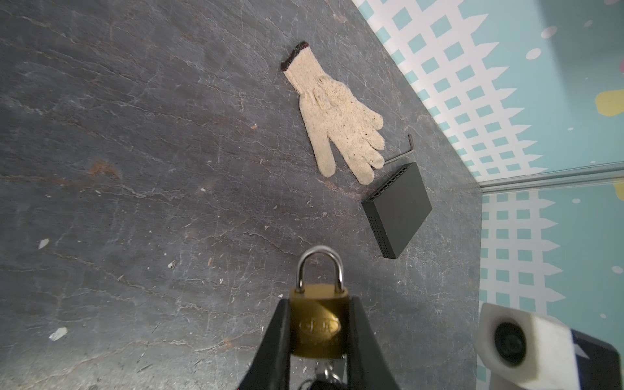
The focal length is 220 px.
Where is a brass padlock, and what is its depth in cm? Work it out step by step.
Position in the image: (319, 302)
Edge pixels: (289, 301), (348, 301)
Span in the image = 348 - 289 = 59 px
Real span ≈ 2.3 cm
Depth = focal length × real span / span in the image = 220 × 2.3 / 59 = 8.6 cm
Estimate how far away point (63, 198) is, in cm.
16.1
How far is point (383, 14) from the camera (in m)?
0.452
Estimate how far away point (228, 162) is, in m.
0.236
